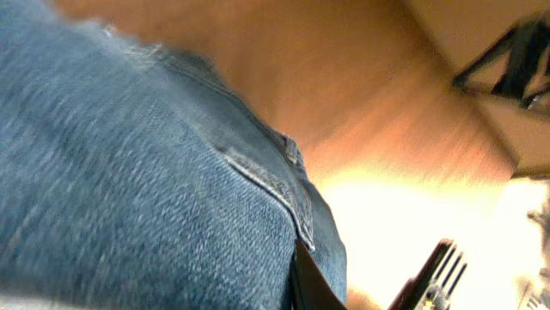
> Depth of the blurred wooden table @ x=369, y=102 from the viewer? Measure in m. Digits only.
0.570
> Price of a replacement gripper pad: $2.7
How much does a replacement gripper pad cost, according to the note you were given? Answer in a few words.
$2.7
> i need the depth for the surface at x=448, y=187
Measure in m. Digits only.
0.602
> Could you estimate how far the surface at x=404, y=18 is from the camera? Measure in m. Digits only.
0.665
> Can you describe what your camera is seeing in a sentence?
A close-up of blue denim with stitched seams fills much of the left side, in front of a blurry orange-brown surface with a bright glare, with dark parts at the right and a dark pronged object at the bottom.
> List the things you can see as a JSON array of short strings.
["blue denim fabric", "orange-brown surface", "dark pronged object", "black object at the upper right"]
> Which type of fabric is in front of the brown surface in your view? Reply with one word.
Denim
